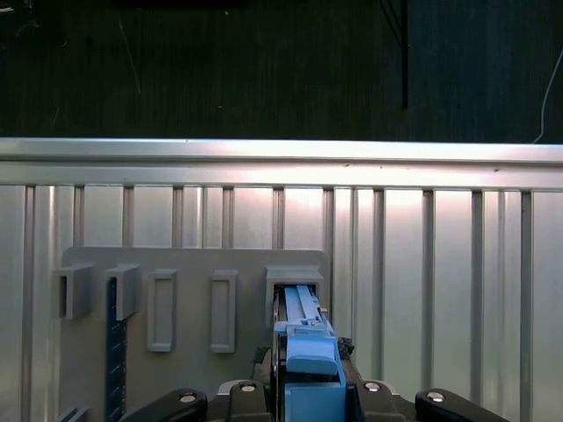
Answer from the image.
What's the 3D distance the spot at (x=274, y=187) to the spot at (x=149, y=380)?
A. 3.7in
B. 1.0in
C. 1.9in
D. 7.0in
D
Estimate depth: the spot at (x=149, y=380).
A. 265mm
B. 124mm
A
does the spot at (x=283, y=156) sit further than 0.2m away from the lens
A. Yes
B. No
A
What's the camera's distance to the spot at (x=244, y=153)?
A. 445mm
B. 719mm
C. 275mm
C
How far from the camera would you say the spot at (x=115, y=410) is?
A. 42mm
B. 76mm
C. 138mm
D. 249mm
D
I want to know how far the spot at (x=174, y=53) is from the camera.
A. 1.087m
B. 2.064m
A
